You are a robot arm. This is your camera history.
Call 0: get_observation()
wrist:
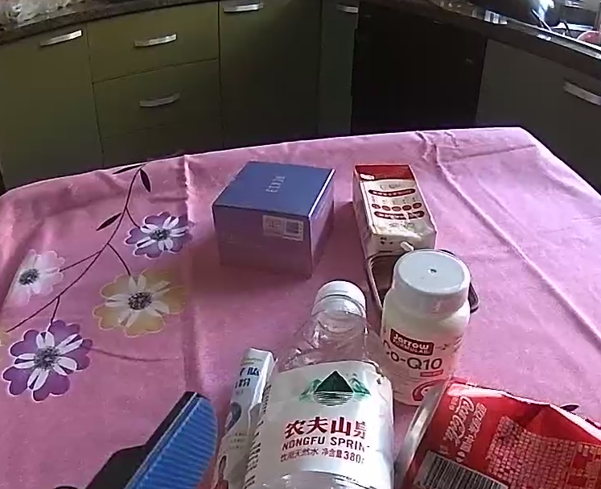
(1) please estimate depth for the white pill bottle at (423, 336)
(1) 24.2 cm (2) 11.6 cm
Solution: 1
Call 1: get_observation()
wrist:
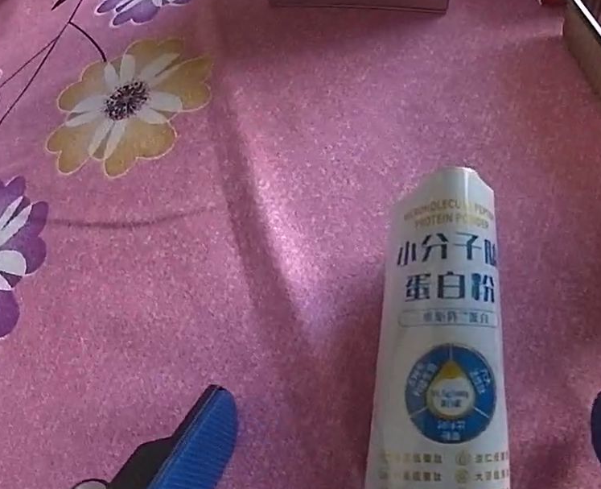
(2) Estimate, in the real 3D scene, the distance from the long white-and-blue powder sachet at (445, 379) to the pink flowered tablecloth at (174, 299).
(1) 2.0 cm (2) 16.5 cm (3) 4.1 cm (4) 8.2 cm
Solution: 4
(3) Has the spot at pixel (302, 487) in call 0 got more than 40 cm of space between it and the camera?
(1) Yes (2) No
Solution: 2
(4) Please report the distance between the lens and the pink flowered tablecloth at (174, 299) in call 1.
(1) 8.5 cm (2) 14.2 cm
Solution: 2
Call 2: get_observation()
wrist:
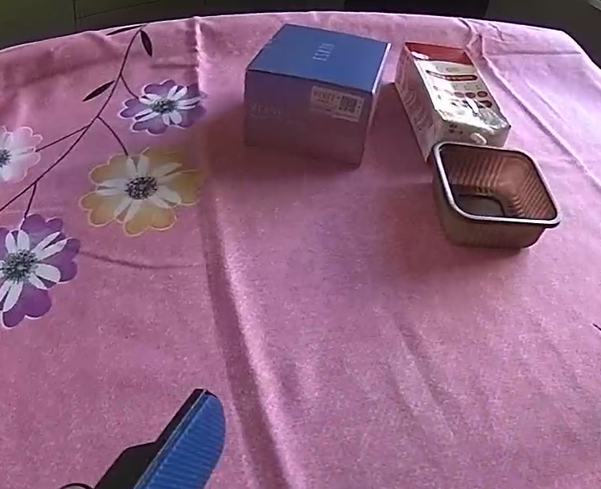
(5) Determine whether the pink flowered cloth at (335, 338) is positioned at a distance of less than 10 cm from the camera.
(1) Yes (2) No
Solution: 2
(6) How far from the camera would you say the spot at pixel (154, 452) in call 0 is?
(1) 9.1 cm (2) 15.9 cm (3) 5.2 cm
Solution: 1
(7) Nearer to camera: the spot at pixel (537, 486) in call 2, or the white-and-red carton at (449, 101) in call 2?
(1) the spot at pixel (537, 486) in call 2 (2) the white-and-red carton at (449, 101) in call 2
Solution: 1
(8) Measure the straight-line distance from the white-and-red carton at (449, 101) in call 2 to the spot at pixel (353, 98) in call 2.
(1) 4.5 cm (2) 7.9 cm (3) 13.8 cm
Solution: 2
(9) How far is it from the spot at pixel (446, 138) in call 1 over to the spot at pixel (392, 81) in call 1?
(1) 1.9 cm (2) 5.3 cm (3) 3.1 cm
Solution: 3
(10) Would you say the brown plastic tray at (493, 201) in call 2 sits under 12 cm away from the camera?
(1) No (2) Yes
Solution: 1
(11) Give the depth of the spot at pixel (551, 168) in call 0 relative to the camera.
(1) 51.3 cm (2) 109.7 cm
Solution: 1
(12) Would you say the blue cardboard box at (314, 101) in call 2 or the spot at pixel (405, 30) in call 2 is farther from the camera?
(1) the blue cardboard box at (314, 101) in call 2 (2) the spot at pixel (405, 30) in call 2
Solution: 2
